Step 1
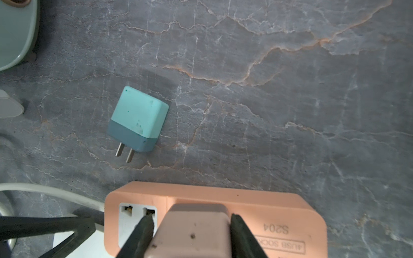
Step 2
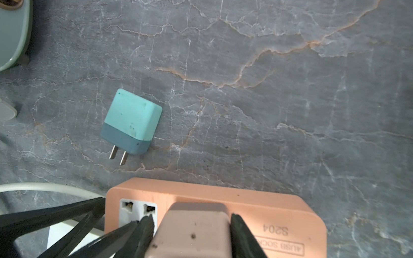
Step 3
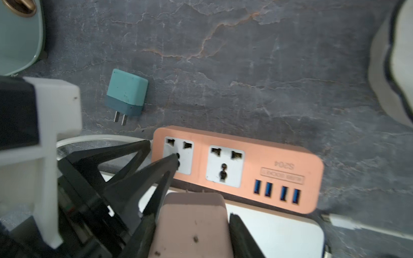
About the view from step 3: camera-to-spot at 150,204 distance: 15.5 centimetres
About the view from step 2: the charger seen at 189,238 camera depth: 8.1 centimetres
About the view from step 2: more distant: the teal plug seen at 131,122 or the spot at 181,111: The spot at 181,111
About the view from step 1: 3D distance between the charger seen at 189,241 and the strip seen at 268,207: 6.1 centimetres
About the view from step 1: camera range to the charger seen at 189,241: 7.8 centimetres
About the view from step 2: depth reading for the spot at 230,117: 15.3 centimetres
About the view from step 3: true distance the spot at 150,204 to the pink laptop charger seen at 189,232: 8.5 centimetres
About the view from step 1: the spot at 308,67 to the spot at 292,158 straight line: 6.9 centimetres
